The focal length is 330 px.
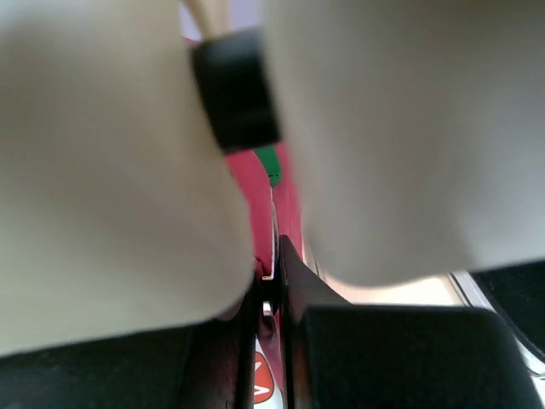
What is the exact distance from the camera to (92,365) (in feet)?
0.10

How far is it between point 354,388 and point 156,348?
20mm

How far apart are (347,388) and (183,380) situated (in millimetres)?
21

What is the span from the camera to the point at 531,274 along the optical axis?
147 mm

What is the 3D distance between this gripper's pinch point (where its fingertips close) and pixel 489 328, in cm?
12.0

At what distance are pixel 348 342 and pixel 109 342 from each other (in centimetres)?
2.4

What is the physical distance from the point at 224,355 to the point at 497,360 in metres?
0.04

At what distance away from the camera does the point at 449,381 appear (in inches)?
1.15

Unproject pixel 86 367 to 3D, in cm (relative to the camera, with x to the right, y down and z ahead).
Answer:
(-1.7, 1.5, 3.0)

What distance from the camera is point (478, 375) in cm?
3.0

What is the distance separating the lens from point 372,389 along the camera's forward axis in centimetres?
2.9

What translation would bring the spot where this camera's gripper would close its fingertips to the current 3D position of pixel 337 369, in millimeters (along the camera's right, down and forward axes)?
(9, -1, -115)

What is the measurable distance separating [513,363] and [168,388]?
0.03 meters

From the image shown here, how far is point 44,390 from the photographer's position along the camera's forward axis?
29mm

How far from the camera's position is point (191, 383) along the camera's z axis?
0.05 m

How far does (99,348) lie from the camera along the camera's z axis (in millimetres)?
32

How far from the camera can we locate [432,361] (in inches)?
1.20

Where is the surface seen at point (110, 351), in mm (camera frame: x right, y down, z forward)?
(-16, 14, 32)

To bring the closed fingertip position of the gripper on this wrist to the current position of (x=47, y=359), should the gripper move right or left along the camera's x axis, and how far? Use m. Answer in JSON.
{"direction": "left", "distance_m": 0.019}

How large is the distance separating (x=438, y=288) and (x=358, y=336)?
0.19m

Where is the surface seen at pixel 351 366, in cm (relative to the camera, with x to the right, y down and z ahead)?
(0.7, 1.6, 3.2)
